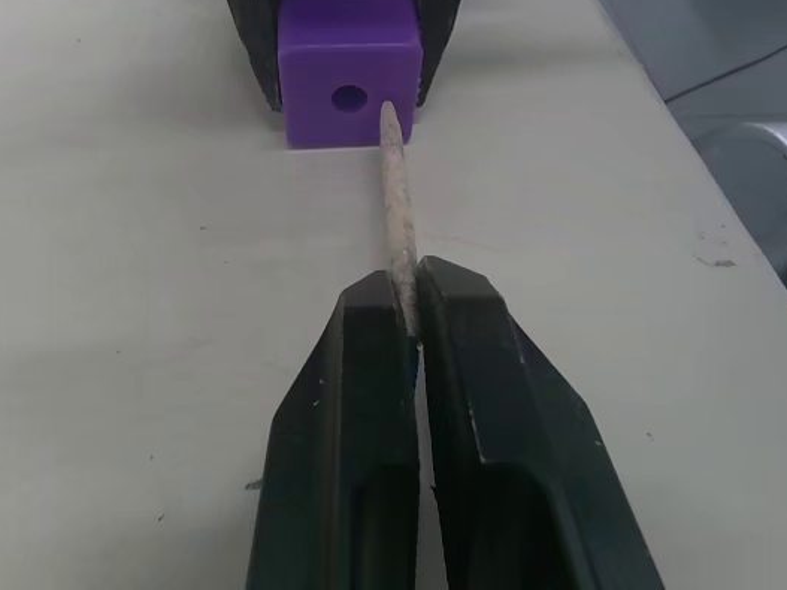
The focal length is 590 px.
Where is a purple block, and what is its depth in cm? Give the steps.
Pixel: (350, 44)
Opposite edges: (278, 56), (421, 53)
Apparent size = sqrt((421 - 278)**2 + (56 - 53)**2) = 143 px
Actual size ~ 2.8 cm
Depth = focal length * actual size / apparent size = 590 * 2.8 / 143 = 11.6 cm
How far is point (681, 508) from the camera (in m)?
0.091
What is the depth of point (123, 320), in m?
0.110
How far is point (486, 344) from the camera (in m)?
0.070
